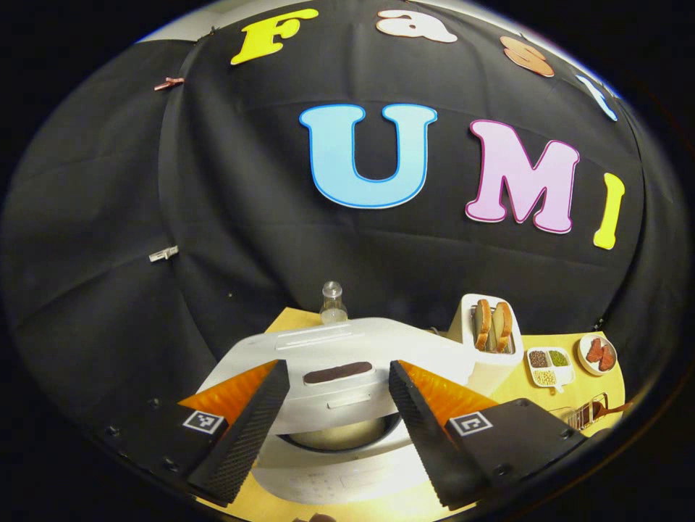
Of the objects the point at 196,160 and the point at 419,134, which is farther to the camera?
the point at 196,160

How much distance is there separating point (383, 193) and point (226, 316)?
695 millimetres

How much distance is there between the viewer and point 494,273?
54.0 cm

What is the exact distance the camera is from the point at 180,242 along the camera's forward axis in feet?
2.024

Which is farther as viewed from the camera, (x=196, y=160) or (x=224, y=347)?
(x=224, y=347)

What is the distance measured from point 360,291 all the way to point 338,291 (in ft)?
0.557

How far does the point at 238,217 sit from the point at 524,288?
86.0cm

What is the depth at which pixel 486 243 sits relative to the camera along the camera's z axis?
519mm

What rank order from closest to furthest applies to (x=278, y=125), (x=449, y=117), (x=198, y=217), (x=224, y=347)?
(x=449, y=117) → (x=278, y=125) → (x=198, y=217) → (x=224, y=347)

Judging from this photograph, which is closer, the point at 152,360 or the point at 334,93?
the point at 334,93

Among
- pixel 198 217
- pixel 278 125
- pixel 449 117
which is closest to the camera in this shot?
pixel 449 117

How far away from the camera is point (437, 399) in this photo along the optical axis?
0.096 metres

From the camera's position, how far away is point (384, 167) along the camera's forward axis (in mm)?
503

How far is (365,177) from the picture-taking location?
0.521m

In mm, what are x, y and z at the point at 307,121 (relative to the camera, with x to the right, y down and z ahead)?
(-95, -396, 475)

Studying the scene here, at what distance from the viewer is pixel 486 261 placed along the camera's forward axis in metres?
0.535

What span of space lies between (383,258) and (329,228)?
0.162 m

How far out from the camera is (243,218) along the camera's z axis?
0.594 m

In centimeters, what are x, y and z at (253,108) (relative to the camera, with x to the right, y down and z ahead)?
(-25.4, -48.3, 46.9)

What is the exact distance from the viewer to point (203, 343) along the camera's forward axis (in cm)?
74.8

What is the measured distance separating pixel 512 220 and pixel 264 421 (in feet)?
2.123

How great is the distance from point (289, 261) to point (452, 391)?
575 mm

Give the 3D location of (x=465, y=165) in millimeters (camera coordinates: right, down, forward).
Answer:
(282, -258, 459)
